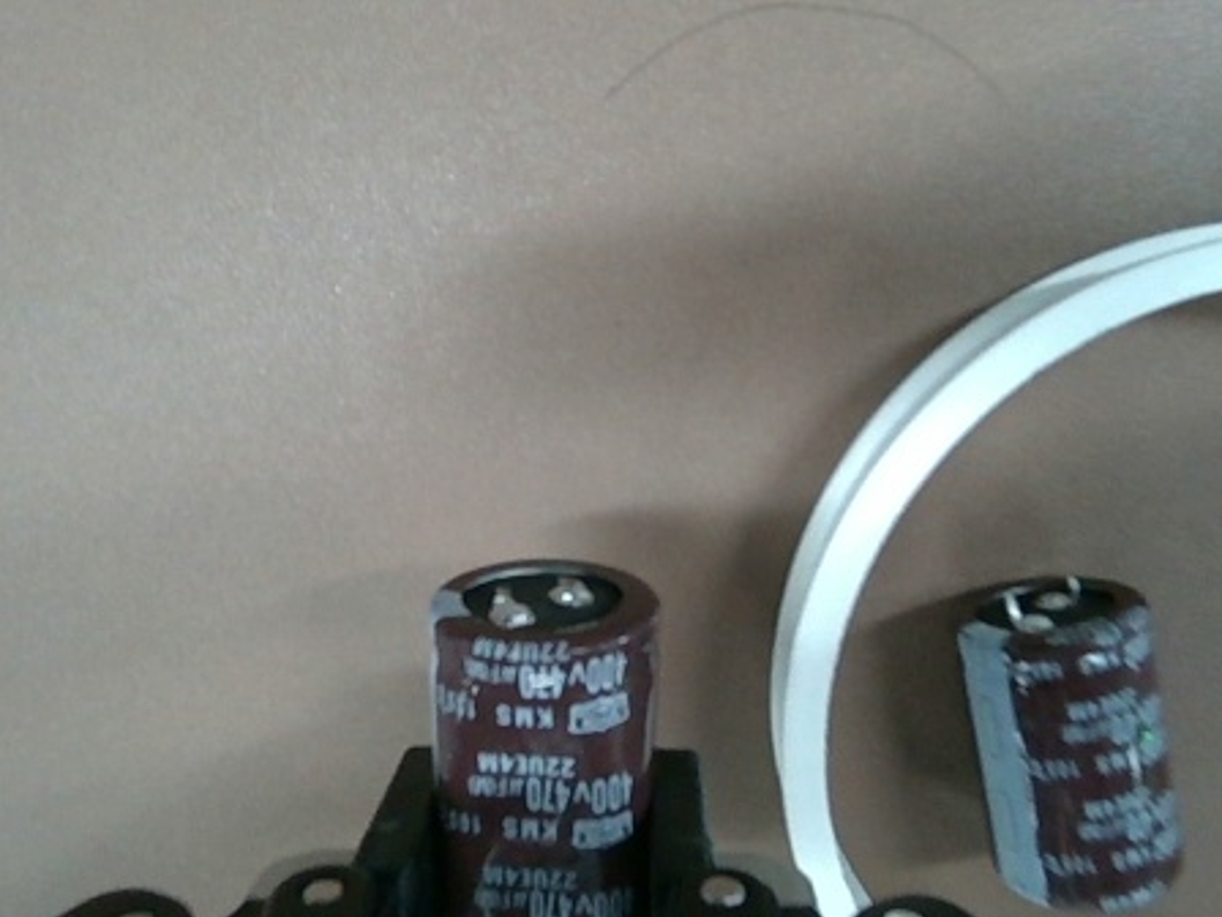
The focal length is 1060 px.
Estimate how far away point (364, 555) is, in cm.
19.1
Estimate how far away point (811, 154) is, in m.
0.176
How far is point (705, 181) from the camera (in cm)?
17.8
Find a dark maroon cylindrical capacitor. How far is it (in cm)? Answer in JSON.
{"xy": [538, 833], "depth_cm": 13.0}
